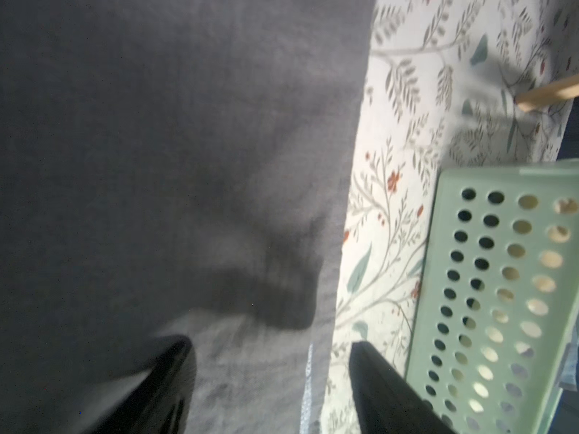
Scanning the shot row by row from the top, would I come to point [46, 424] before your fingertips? no
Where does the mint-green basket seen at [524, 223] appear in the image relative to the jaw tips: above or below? above
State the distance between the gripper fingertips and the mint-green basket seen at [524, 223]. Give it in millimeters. 171 millimeters
